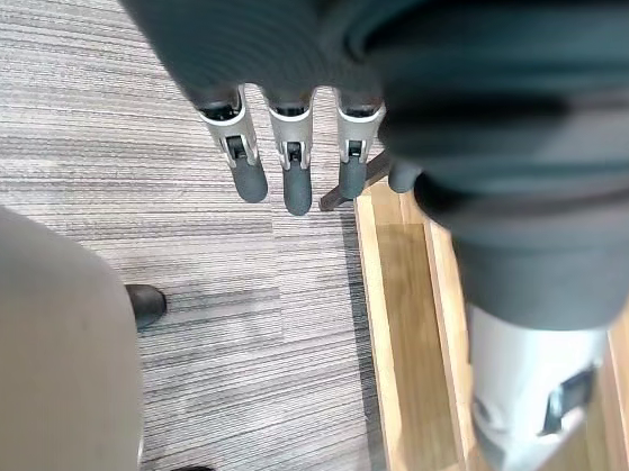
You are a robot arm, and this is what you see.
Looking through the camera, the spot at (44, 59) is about 19.0 inches away.
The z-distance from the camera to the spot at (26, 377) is 4.9 inches.
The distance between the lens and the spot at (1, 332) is 4.7 inches.
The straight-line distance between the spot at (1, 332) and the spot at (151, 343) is 15.3 inches.
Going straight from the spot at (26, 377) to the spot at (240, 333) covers 16.0 inches.
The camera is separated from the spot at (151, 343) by 18.6 inches.
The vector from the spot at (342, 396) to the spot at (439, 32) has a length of 23.8 inches.
